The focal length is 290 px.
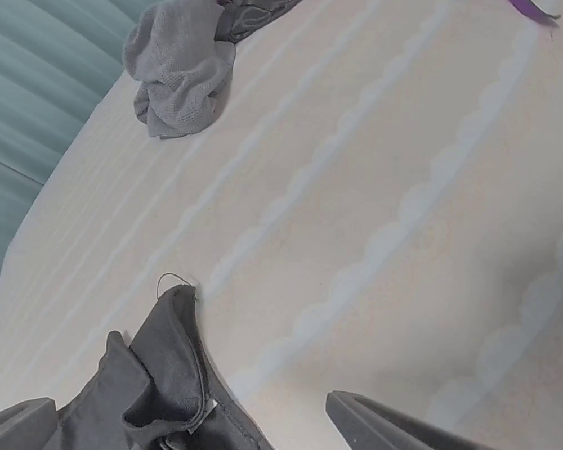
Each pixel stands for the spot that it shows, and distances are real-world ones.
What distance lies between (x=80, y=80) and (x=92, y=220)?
1.195 meters

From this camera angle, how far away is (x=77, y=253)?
382 millimetres

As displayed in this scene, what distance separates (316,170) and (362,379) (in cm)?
13.2

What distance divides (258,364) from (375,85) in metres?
0.206

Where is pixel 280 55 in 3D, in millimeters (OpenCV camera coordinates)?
(8, -184, 307)

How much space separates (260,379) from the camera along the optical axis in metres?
0.153

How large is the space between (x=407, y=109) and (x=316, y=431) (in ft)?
0.632

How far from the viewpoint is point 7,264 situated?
0.858 metres

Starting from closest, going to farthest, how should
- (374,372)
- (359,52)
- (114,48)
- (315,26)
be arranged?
(374,372) → (359,52) → (315,26) → (114,48)

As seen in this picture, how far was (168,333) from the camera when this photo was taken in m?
0.180

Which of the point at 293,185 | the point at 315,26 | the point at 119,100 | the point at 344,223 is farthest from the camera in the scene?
the point at 119,100

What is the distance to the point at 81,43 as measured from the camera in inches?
41.02

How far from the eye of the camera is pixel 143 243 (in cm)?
28.1

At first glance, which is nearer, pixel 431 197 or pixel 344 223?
pixel 431 197

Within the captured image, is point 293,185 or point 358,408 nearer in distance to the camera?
point 358,408

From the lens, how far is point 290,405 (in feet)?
0.453

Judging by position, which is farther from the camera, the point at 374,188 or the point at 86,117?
the point at 86,117

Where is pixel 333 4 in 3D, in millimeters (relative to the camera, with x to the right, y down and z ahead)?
(73, -247, 302)

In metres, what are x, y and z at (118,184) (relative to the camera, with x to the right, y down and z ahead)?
(-0.246, -0.069, 0.403)

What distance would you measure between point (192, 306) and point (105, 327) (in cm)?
13.4

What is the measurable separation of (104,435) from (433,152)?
0.965 feet

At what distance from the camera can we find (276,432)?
13.3 centimetres

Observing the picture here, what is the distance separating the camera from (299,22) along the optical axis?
12.74 inches
